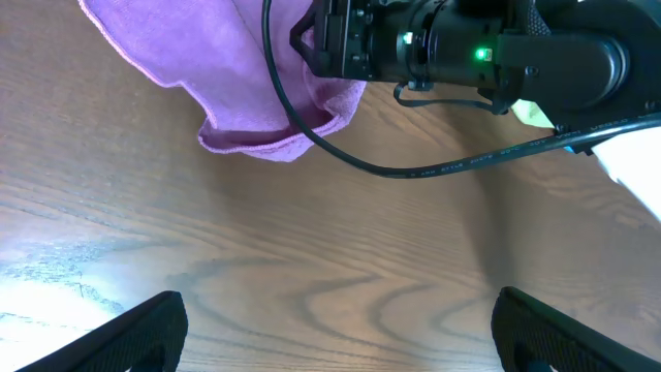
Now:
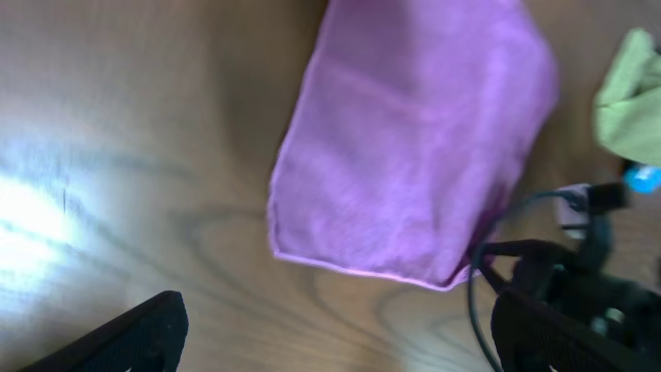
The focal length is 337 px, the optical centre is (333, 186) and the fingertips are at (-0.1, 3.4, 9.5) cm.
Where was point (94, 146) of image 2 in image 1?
[97, 242]
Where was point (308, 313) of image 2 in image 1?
[311, 338]
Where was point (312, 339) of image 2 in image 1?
[322, 361]
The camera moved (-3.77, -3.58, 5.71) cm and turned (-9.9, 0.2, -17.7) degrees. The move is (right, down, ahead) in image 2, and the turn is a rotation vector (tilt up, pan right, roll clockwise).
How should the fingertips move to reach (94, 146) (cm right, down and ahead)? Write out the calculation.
Same point in image 1: (97, 242)
Lens distortion: small
With the camera's turn undone = (97, 242) rotated by (9.9, -0.2, 17.7) degrees = (97, 109)
Shift in y = 109 - 146 = -37 px
Pixels from centre = 109 - 186 = -77 px
Depth = (focal length * move down - pixels from centre * move ahead) / shift = (337 * (-3.58) - (-77) * 5.71) / (-37) = (-1206.46 - (-439.67)) / (-37) = -766.79 / (-37) = 20.7 cm
Right of the camera: about -14.8 cm
Down from the camera: about -2.5 cm
From the fingertips = (right, down, depth) - fingertips = (-14.8, -2.5, 20.7) - (-0.1, 3.4, 9.5) = (-14.7, -5.9, 11.2) cm
Between the fingers? no
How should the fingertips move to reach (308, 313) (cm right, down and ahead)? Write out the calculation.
Same point in image 1: (311, 338)
Lens distortion: small
With the camera's turn undone = (311, 338) rotated by (9.9, -0.2, 17.7) degrees = (277, 260)
Shift in y = 260 - 313 = -53 px
Pixels from centre = 260 - 186 = 74 px
Depth = (focal length * move down - pixels from centre * move ahead) / shift = (337 * (-3.58) - 74 * 5.71) / (-53) = (-1206.46 - 422.54) / (-53) = -1629 / (-53) = 30.7 cm
Right of the camera = (x - centre x) * depth / focal length = (308 - 333) * 30.7 / 337 = -2.3 cm
Down from the camera = (y - centre y) * depth / focal length = (313 - 186) * 30.7 / 337 = 11.6 cm
From the fingertips = (right, down, depth) - fingertips = (-2.3, 11.6, 30.7) - (-0.1, 3.4, 9.5) = (-2.2, 8.2, 21.2) cm
Between the fingers? no
